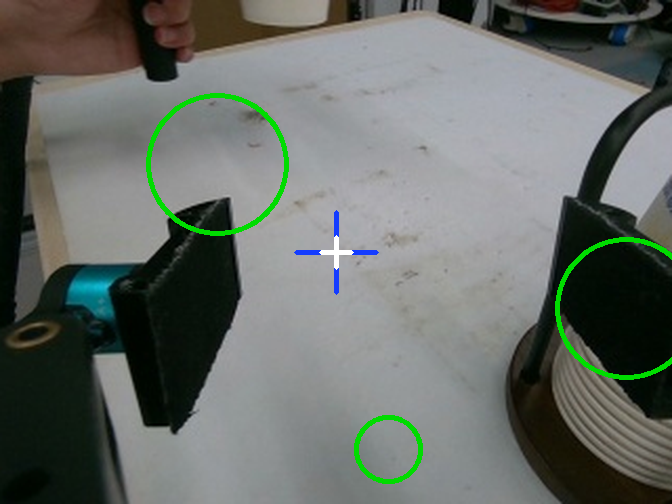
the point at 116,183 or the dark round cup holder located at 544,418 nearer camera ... The dark round cup holder located at 544,418.
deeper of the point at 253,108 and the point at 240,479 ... The point at 253,108.
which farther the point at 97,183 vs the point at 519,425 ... The point at 97,183.
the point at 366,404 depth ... 0.198 m.
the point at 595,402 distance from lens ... 0.157 m.
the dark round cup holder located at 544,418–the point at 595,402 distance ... 0.026 m.
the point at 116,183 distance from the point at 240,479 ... 0.248 m.
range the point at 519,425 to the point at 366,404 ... 0.063 m.
